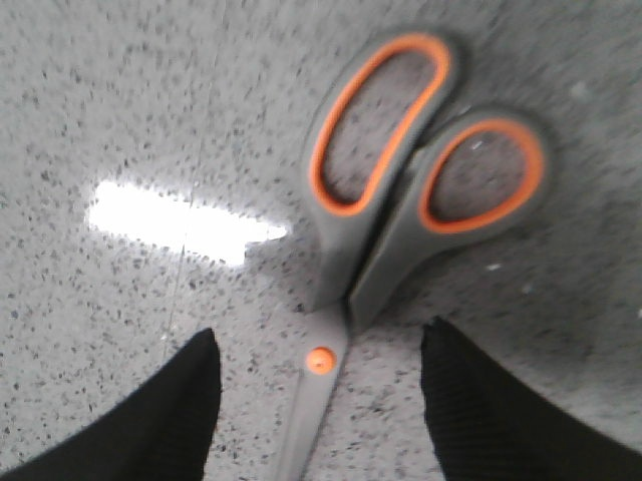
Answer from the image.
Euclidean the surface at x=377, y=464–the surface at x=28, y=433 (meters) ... 0.141
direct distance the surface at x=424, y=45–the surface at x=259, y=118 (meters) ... 0.061
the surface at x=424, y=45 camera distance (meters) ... 0.155
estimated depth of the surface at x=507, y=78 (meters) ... 0.165
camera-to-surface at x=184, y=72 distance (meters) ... 0.175
